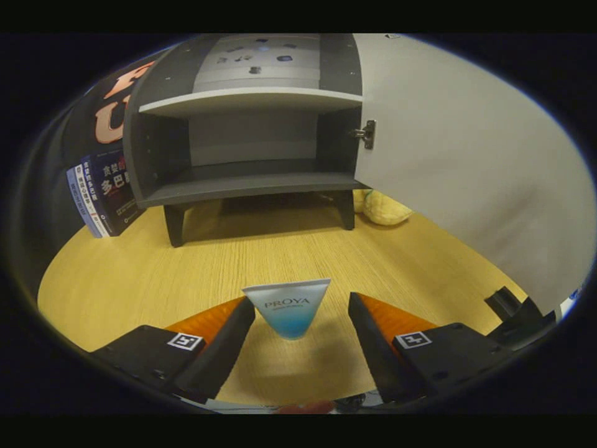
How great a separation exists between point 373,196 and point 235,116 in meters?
0.428

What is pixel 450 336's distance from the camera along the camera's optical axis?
0.197 feet

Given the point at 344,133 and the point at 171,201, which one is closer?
the point at 171,201

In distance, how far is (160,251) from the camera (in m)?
0.319

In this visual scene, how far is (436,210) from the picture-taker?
0.637ft

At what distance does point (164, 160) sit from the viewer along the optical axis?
0.330 meters

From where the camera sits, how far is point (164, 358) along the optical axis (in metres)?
0.051

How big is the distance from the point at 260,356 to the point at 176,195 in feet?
0.893

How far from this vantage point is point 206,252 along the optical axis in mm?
321

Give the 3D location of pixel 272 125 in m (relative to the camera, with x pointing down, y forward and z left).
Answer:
(-0.320, 0.511, 0.075)

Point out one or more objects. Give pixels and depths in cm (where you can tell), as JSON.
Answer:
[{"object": "dark cabinet", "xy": [249, 155], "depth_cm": 54.6}, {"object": "tube", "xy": [288, 308]}, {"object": "yellow plush toy", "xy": [383, 208]}, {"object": "wooden counter", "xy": [149, 274], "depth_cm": 26.2}]

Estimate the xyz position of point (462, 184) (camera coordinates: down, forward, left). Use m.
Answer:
(-0.048, 0.153, -0.165)

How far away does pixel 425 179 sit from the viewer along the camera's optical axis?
20.3cm

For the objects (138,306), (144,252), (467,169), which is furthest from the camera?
(144,252)

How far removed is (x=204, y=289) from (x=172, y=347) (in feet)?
0.666

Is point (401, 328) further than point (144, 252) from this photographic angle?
No

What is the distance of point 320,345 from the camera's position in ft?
0.580

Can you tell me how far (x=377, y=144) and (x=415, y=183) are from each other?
106mm
